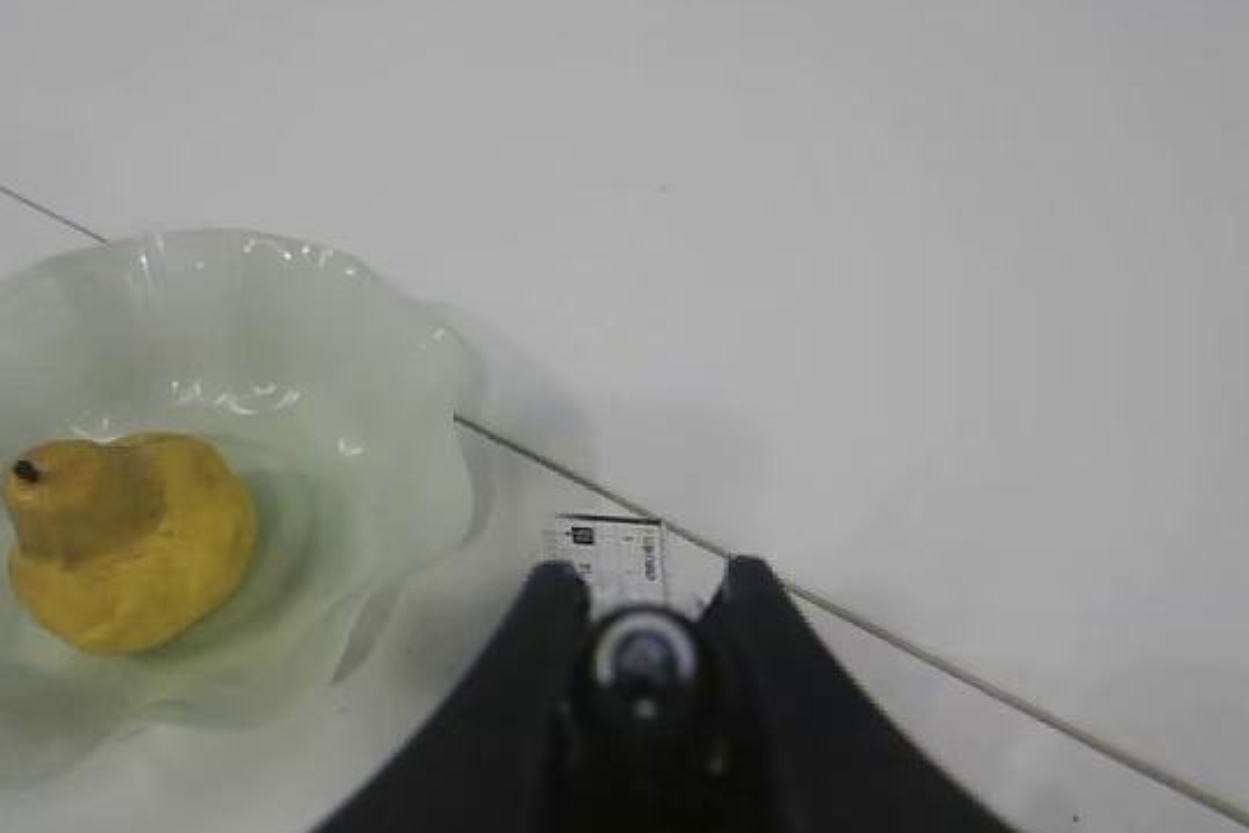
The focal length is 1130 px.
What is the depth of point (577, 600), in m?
0.108
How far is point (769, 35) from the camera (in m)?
0.644
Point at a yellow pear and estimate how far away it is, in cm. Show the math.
Position in the image: (135, 528)
Endpoints: (123, 438), (139, 647)
Size in pixels = √((139 − 123)² + (647 − 438)²) = 210 px
True size ≈ 6.9 cm
Depth = focal length × true size ÷ size in pixels = 1130 × 6.9 ÷ 210 = 37.1 cm
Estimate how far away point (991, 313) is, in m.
0.508
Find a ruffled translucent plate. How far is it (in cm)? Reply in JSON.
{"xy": [260, 343], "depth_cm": 46.0}
